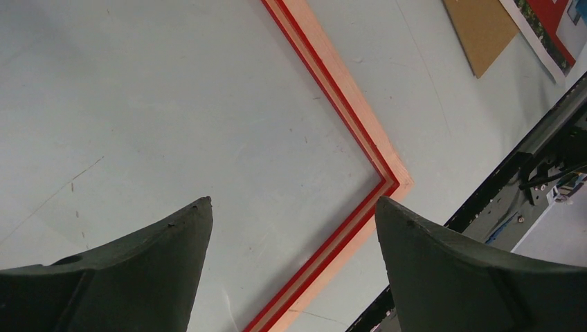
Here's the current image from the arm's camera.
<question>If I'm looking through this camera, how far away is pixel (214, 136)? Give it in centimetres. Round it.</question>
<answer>~23 centimetres</answer>
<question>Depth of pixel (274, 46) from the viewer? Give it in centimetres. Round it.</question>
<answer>~23 centimetres</answer>
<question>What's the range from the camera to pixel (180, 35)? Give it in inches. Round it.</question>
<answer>~8 inches</answer>
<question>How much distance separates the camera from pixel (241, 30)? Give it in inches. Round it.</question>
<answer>~9 inches</answer>
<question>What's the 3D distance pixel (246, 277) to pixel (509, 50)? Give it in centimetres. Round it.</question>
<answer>~40 centimetres</answer>
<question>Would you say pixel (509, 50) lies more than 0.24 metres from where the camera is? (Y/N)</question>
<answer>Y</answer>
